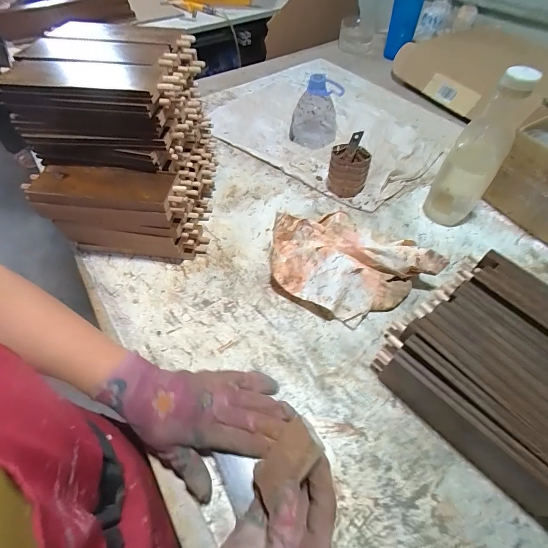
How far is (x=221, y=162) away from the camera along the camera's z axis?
662 millimetres

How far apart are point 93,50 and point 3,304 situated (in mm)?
2170

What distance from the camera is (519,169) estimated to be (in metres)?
0.499

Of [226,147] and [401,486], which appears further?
[226,147]

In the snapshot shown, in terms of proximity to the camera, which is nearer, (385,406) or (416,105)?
(385,406)

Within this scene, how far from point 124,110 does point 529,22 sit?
105.4 centimetres

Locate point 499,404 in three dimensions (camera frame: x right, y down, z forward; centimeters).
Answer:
(21.9, 12.7, 30.7)

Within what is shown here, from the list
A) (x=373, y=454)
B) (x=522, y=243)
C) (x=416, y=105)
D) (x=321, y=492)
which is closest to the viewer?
(x=321, y=492)

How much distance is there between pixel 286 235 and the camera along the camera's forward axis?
482 mm

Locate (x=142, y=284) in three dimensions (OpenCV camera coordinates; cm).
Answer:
(-19.6, 1.6, 47.0)

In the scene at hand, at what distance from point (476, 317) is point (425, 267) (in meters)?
0.091

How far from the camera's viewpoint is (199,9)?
1.488m

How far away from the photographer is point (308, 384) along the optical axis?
15.05 inches

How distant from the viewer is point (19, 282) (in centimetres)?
30.8

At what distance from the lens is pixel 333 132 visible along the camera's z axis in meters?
0.719

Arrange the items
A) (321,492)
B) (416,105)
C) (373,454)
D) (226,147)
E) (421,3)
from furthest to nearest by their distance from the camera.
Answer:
(421,3) → (416,105) → (226,147) → (373,454) → (321,492)

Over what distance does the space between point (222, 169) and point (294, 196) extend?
0.166m

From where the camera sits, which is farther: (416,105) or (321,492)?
(416,105)

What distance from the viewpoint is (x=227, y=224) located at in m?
0.550

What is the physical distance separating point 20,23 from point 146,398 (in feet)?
5.436

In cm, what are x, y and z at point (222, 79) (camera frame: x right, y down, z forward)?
(-15.4, -58.4, 94.9)

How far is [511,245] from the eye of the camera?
1.708 feet

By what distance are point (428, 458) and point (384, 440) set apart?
0.156ft
